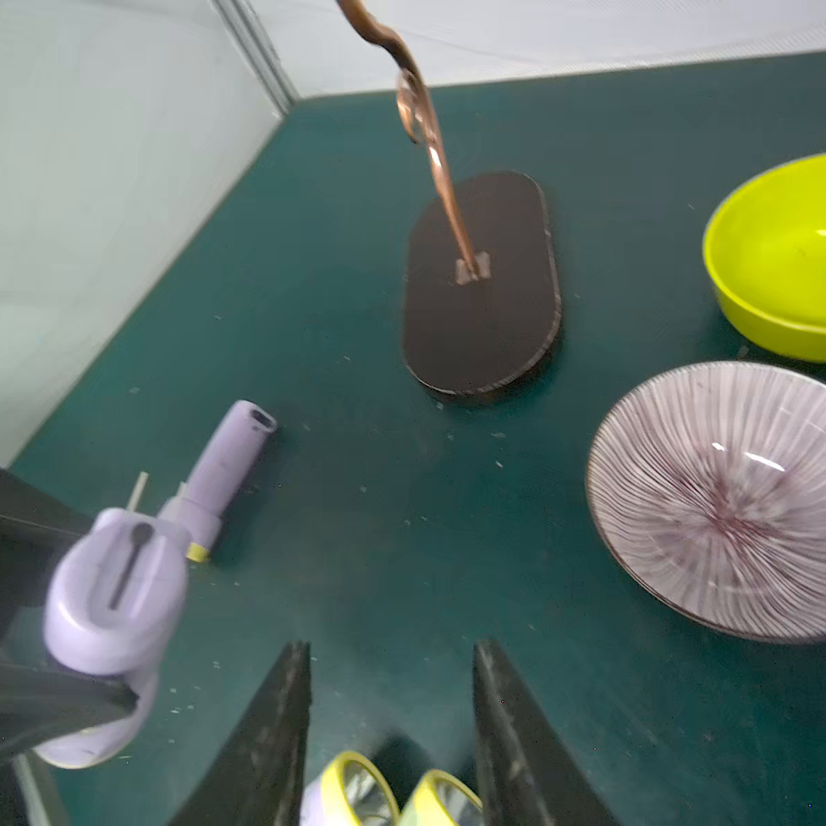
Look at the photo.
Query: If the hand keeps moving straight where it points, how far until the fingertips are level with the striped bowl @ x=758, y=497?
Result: Only counting the approach direction, the striped bowl @ x=758, y=497 is forward of the fingertip plane by 0.125 metres.
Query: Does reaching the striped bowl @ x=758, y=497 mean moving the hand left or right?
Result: With the gripper as reference, the striped bowl @ x=758, y=497 sits to the right.
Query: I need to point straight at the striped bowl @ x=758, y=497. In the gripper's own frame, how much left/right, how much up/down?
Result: To center the striped bowl @ x=758, y=497 on the tool axis, the gripper moves 0.184 metres to the right and 0.054 metres down.
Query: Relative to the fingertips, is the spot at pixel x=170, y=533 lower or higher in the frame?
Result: In the frame, the spot at pixel x=170, y=533 appears higher than the fingertips.
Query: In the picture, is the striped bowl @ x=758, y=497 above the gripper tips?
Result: Yes.
